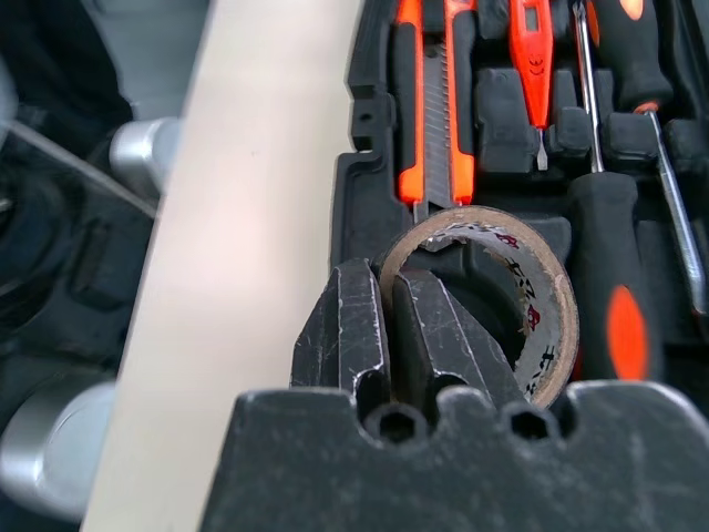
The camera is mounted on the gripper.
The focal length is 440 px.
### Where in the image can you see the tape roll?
x=551, y=323

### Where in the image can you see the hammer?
This photo doesn't show any hammer.

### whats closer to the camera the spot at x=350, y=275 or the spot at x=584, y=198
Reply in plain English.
Of the spot at x=350, y=275 and the spot at x=584, y=198, the lower depth value goes to the spot at x=350, y=275.

